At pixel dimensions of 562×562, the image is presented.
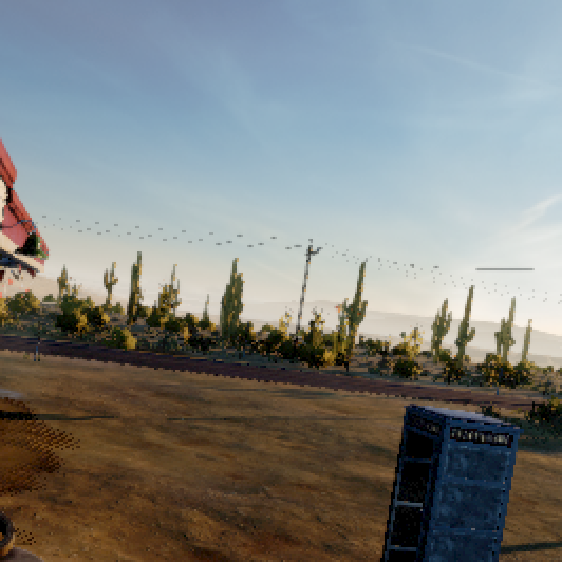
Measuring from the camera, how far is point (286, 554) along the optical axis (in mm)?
10308

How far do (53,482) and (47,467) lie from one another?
3.53 ft

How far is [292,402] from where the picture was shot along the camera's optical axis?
26.8 meters

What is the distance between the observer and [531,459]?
22.4m

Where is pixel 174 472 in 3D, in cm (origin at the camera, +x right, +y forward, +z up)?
(-237, 1416, -417)

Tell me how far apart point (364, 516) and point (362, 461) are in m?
5.15

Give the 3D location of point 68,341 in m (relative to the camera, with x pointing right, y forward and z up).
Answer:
(-13.03, 39.40, -3.73)

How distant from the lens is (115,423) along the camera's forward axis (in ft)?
59.8

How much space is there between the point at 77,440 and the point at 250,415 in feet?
26.8

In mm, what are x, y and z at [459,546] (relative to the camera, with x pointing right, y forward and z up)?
(2079, 8266, -3215)

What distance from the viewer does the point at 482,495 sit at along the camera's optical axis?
8.37 metres

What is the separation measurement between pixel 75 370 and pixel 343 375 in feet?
71.6

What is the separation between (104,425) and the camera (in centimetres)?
1777

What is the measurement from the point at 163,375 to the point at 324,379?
453 inches

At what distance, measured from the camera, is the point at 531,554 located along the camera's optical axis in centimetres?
1250

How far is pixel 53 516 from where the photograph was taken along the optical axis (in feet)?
32.5

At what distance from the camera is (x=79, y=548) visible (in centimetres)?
891
